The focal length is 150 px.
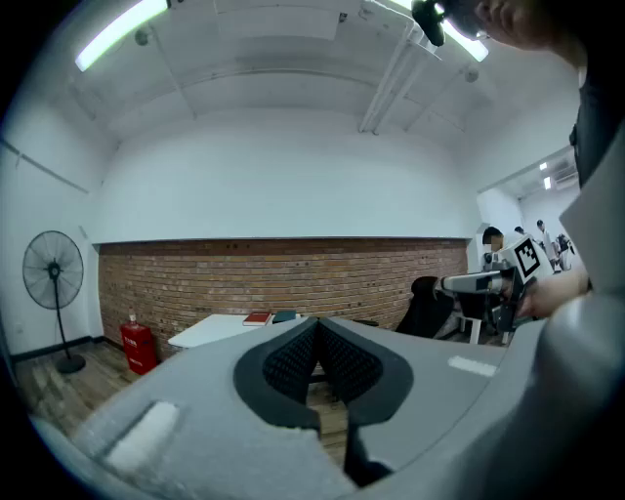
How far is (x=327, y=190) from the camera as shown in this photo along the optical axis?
1336 millimetres

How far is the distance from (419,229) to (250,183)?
1830mm

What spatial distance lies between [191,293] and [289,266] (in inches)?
39.25

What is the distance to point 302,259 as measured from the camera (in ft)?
4.423

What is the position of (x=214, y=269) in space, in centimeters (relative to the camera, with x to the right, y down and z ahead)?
(-93.7, 20.4, 120.4)

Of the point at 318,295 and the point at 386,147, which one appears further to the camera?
the point at 386,147

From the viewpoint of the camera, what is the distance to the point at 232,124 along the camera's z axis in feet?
4.216

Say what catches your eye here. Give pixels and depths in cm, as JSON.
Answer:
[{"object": "box", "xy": [284, 315], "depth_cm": 102.3}, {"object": "table", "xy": [220, 333], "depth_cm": 78.4}]

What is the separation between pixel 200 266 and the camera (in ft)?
3.883

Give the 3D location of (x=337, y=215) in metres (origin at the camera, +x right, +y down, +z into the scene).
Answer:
(0.201, -0.291, 1.315)

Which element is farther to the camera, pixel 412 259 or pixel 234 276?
pixel 412 259

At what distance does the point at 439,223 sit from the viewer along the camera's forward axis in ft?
5.051

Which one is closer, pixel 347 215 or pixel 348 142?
pixel 347 215

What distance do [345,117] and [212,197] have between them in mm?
1864

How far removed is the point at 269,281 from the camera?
4.170 feet

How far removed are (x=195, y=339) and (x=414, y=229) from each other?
2119 millimetres

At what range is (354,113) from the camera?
156.2cm

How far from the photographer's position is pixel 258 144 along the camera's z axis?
1.296m
